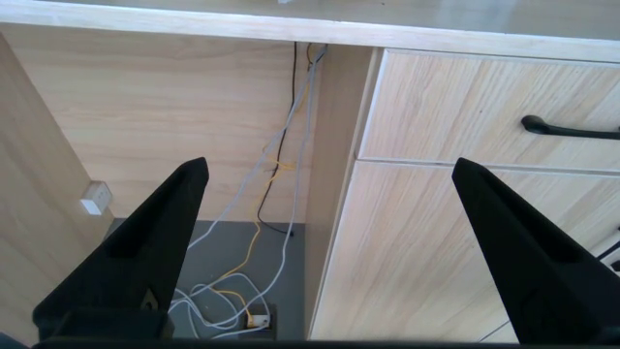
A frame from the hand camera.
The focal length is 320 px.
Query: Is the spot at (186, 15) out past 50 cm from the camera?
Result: no
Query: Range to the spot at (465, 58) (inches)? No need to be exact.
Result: Around 8 in.
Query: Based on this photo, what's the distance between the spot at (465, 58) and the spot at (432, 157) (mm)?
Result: About 91 mm, straight-line.
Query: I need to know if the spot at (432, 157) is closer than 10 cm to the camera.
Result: no
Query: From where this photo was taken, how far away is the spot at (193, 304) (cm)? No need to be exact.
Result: Maybe 110 cm.
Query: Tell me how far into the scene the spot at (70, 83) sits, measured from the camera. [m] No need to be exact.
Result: It's about 0.86 m away.
